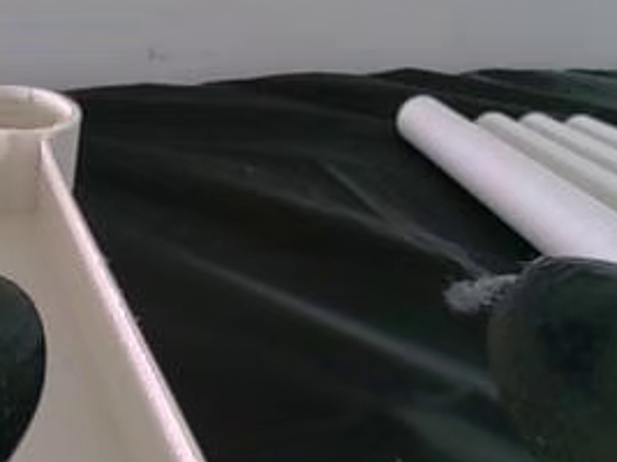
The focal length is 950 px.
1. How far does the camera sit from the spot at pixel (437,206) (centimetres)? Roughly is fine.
52 centimetres
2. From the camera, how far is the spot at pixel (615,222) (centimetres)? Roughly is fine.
47 centimetres
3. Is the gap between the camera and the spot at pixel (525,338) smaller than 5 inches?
Yes
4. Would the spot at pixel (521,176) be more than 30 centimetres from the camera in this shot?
Yes
